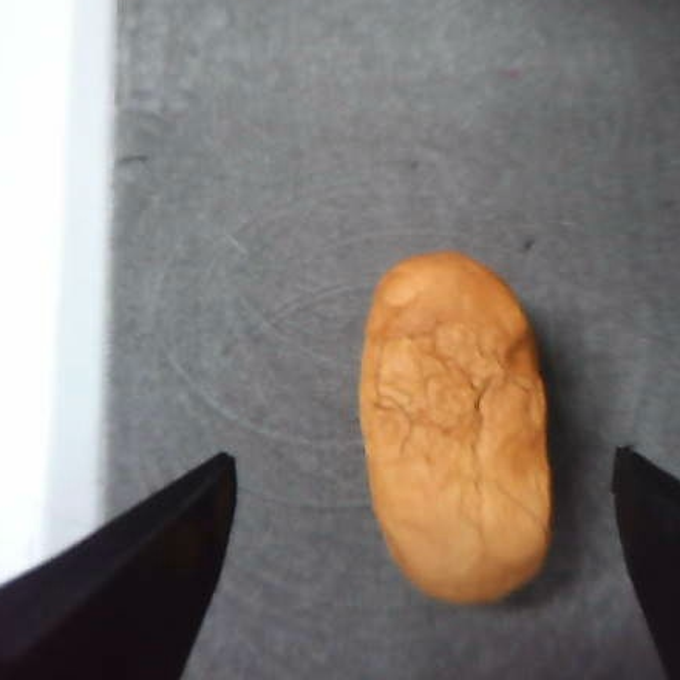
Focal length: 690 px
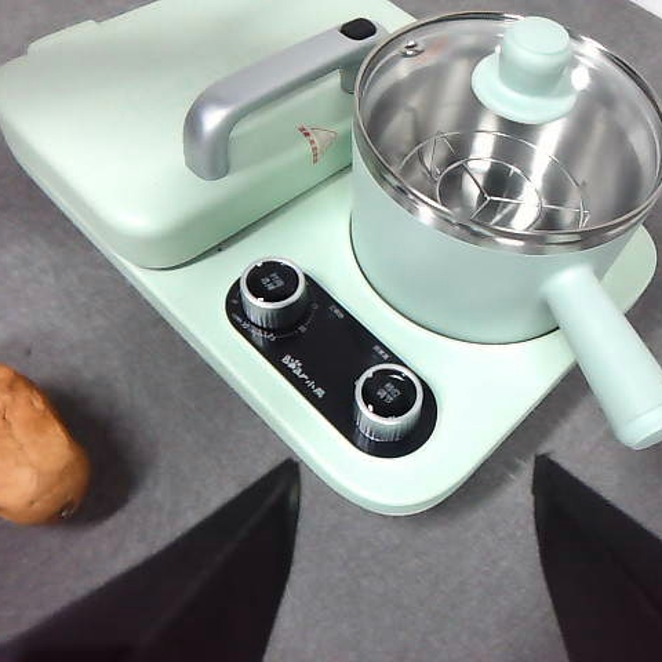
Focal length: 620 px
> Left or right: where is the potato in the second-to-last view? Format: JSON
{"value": "right"}
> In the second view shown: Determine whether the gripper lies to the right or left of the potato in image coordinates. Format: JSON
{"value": "right"}
